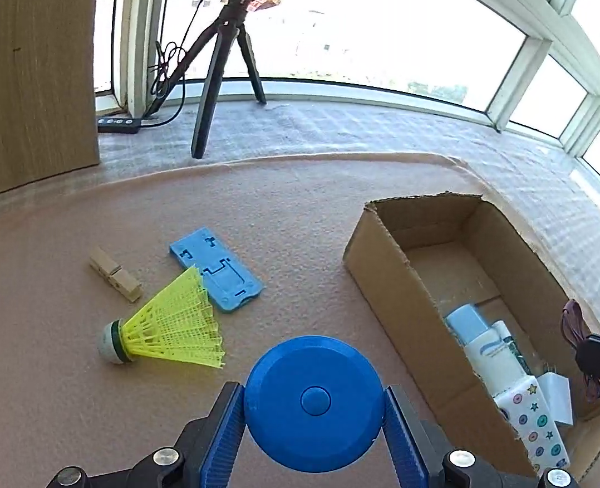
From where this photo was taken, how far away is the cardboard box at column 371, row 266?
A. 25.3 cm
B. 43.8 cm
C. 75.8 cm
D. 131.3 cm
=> A. 25.3 cm
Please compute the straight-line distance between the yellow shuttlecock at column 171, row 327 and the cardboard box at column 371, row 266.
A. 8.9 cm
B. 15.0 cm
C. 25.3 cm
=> B. 15.0 cm
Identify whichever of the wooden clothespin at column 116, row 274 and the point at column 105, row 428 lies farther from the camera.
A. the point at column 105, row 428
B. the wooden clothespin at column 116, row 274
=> B. the wooden clothespin at column 116, row 274
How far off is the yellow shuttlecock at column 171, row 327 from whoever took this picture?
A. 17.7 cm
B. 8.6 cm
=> A. 17.7 cm
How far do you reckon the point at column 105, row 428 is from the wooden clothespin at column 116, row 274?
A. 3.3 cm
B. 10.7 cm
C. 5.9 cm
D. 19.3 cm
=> B. 10.7 cm
